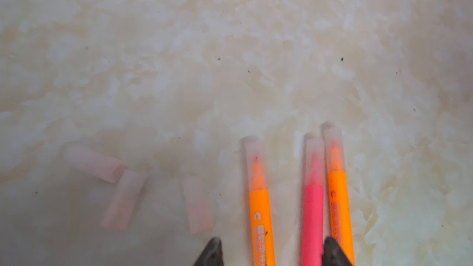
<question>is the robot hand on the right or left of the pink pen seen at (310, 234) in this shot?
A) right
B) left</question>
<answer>B</answer>
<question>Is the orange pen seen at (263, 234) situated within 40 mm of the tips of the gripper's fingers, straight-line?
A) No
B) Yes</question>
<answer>A</answer>
